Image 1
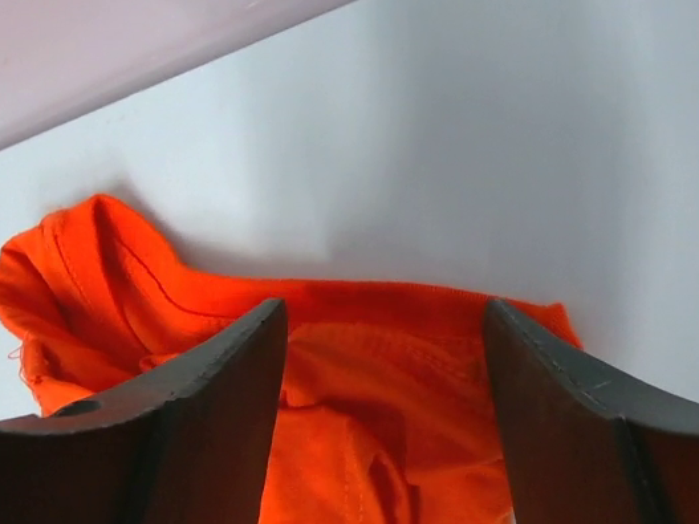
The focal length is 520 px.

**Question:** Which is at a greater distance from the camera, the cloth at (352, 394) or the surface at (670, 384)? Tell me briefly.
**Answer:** The cloth at (352, 394).

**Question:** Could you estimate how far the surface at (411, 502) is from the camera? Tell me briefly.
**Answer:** 154 mm.

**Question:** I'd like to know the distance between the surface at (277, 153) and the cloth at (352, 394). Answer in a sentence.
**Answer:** My estimate is 85 mm.

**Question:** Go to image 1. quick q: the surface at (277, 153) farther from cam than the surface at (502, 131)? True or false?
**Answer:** True

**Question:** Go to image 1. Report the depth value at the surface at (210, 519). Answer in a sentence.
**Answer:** I'd estimate 90 mm.

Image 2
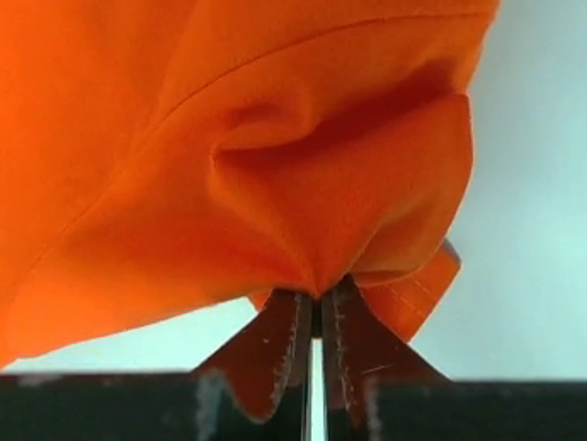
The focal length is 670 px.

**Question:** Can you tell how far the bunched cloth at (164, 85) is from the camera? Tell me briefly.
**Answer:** 163 mm, roughly.

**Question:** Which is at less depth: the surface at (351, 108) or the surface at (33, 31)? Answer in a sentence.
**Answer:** The closer one is the surface at (351, 108).

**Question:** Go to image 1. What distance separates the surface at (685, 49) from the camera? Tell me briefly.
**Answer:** 124 mm, roughly.

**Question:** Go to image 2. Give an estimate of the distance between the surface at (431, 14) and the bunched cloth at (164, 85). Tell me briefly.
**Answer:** Looks like 66 mm.

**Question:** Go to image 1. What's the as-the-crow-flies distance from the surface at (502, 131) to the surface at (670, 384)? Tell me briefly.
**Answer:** About 81 mm, straight-line.

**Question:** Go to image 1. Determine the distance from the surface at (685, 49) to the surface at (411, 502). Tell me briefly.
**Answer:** Around 145 mm, point to point.

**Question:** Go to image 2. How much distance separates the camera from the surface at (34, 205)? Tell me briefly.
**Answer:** Approximately 202 mm.

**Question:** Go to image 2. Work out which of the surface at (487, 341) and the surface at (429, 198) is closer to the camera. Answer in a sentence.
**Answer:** That would be the surface at (429, 198).

